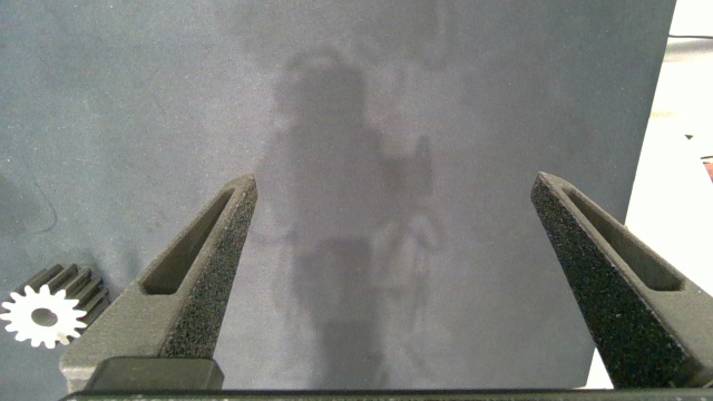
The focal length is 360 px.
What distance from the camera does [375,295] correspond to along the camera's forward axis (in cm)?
31.0

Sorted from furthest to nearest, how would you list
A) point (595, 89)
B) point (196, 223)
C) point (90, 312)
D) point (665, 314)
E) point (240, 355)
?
point (240, 355)
point (595, 89)
point (90, 312)
point (196, 223)
point (665, 314)

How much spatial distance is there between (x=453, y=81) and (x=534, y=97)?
0.217 ft

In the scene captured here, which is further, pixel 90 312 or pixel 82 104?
pixel 90 312

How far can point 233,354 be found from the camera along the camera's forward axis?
0.309 meters

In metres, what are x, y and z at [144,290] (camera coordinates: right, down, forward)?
(-0.046, 0.019, 0.077)

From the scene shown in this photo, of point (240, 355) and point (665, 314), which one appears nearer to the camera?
point (665, 314)

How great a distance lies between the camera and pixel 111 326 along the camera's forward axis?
6.8 centimetres

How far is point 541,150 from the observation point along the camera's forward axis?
0.290 m

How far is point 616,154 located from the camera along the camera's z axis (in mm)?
300

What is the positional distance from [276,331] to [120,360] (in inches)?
10.33

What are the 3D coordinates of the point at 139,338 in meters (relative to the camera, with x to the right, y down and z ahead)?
(-0.041, 0.025, 0.066)

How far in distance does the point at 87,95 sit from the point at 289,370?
263 mm

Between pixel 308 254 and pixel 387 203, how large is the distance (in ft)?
0.246

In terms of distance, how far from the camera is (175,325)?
2.72 inches

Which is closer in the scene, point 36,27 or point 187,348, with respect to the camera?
point 187,348

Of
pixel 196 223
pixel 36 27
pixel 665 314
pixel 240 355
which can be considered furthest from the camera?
pixel 240 355

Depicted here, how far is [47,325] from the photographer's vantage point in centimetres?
24.6

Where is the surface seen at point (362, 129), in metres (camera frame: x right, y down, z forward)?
(0.001, -0.052, 0.264)

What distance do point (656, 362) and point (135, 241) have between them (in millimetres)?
298

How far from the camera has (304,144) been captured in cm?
26.2

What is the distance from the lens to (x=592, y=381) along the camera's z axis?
0.379m
